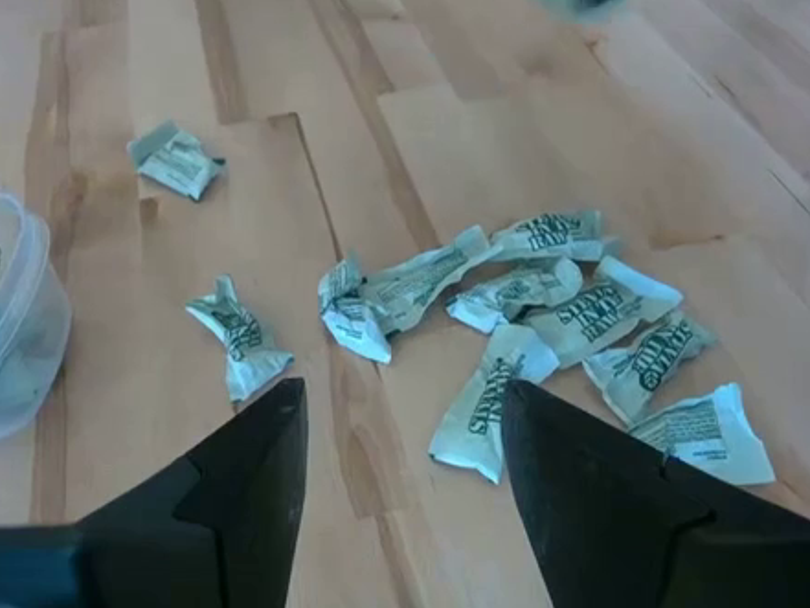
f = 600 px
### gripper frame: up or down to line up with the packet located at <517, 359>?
down

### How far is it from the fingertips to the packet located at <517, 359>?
11.9 centimetres

